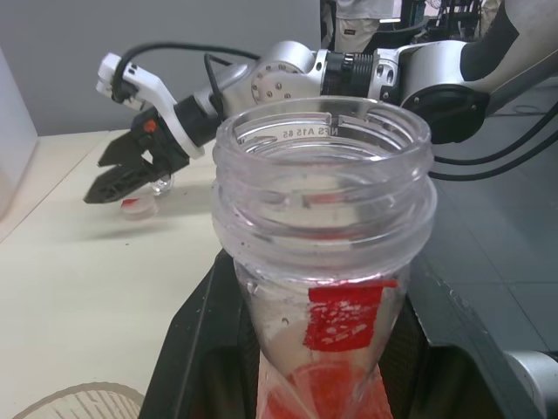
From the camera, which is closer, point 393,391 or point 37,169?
point 393,391

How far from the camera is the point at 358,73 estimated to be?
294 millimetres

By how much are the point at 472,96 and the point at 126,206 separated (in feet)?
1.144

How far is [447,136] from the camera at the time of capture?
0.296 m

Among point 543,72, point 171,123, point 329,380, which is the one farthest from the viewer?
point 171,123

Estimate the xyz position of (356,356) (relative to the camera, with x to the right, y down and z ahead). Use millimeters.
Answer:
(14, 27, 62)

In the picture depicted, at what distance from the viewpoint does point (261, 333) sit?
0.064 meters

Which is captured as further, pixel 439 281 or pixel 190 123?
pixel 190 123

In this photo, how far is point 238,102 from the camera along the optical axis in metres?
0.326

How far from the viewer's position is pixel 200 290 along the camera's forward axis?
0.223 feet

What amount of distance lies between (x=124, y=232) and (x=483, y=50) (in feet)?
1.181

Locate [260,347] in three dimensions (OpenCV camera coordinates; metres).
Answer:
(-0.004, 0.028, 0.068)

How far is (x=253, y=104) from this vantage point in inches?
12.86

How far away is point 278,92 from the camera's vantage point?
0.312 metres

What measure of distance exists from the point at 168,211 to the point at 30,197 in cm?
20.6

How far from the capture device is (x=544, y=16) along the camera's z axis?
0.213 m

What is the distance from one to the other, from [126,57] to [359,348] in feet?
1.058

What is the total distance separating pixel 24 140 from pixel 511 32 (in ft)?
1.899

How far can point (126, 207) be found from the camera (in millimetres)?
380

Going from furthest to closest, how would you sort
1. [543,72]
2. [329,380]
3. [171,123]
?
1. [171,123]
2. [543,72]
3. [329,380]

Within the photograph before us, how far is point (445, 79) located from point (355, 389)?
0.264m

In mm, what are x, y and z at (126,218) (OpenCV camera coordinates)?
(-167, 11, 379)

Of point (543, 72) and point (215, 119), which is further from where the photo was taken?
point (215, 119)
